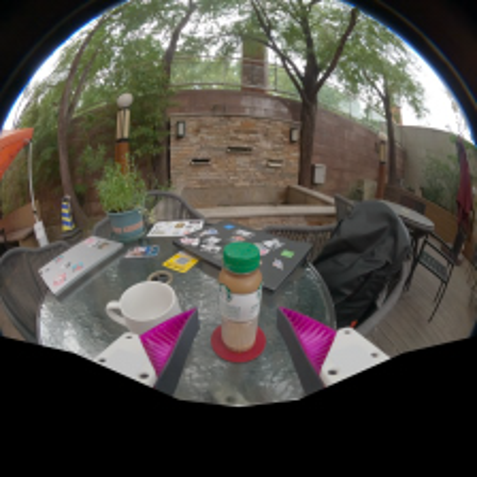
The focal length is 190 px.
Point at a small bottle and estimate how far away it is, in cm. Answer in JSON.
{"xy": [241, 280], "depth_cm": 18.0}
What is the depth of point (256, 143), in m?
3.311
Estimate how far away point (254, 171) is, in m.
3.532
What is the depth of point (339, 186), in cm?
431.4
